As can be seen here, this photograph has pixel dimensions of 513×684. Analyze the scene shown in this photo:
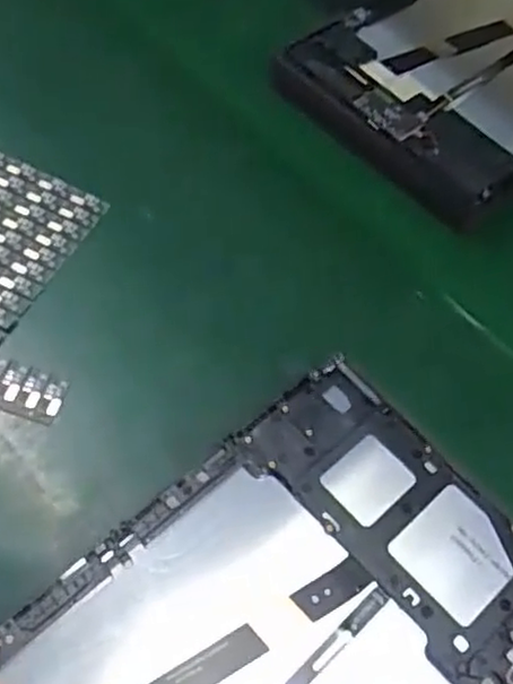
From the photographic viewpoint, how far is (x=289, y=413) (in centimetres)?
32.3

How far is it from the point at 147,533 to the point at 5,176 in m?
0.209

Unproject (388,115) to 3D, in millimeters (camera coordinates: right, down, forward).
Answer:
(72, -123, 426)

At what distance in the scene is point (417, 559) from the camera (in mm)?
297

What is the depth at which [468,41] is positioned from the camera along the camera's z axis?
1.552ft

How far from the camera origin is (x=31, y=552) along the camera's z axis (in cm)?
31.1

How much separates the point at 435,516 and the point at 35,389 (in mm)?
182

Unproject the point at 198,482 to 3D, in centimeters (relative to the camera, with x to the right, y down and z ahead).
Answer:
(-2.3, 5.6, 30.7)

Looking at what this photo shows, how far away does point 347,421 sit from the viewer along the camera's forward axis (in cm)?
32.6

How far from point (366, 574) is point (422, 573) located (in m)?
0.022

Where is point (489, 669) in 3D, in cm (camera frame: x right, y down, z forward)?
(8.6, 12.0, 27.7)

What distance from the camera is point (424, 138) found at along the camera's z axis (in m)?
0.417

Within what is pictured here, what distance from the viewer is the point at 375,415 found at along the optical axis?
0.325 m

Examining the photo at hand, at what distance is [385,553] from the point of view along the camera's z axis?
297mm

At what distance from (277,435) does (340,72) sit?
0.775ft

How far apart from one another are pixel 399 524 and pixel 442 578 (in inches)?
1.03

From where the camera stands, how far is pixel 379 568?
294mm
